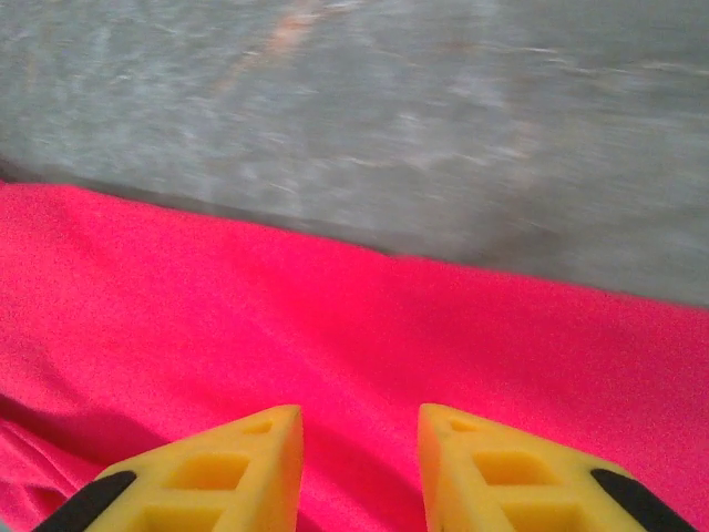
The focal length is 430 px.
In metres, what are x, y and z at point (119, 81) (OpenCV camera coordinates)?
(-0.093, -0.070, 0.167)

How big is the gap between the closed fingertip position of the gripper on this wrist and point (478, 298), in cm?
4.9

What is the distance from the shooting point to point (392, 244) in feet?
0.444

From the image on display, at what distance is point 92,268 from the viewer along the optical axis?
0.167 m

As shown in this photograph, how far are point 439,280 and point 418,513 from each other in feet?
0.237

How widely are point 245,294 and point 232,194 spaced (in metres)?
0.037

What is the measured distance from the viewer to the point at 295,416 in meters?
0.084

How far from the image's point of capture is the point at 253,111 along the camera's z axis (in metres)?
0.148

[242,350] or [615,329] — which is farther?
[242,350]

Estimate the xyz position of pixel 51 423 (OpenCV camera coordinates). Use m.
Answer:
(-0.122, 0.064, 0.170)

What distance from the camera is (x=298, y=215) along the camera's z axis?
14.5 centimetres

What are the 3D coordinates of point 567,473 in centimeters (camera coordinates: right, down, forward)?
(3.0, 3.1, 6.3)

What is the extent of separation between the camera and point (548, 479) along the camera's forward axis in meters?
0.065

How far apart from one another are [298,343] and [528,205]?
0.262ft

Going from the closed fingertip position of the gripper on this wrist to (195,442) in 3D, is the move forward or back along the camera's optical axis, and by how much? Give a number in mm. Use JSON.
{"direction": "back", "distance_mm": 20}

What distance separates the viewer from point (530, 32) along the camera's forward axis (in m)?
0.118

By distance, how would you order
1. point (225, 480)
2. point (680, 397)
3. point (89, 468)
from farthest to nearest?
point (89, 468)
point (680, 397)
point (225, 480)

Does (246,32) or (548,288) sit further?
(246,32)

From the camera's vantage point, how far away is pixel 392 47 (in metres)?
0.131

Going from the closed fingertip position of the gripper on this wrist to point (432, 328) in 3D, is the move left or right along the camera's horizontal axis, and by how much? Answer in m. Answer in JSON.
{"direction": "right", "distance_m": 0.021}

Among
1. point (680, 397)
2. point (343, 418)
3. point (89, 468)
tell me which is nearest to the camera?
point (680, 397)

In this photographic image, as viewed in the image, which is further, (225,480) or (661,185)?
(661,185)

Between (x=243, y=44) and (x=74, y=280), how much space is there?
0.112m

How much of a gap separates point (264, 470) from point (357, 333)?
2.72 inches

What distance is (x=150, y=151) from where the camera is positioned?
164mm

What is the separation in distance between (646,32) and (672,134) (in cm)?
2.7

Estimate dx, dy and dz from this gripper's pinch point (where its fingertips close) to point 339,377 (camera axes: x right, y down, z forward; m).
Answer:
(-0.006, 0.000, 0.040)
